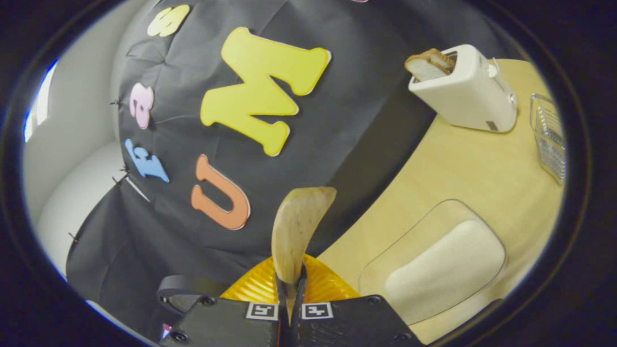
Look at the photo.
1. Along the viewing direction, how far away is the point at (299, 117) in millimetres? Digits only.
501
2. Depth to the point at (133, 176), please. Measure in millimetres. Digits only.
689
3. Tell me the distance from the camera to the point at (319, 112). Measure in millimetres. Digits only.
489
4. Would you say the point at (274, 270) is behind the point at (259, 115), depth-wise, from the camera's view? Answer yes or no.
No
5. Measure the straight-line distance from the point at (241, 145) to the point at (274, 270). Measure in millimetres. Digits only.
524
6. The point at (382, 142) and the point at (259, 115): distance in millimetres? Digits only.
368
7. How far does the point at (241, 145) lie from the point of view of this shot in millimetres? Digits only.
560
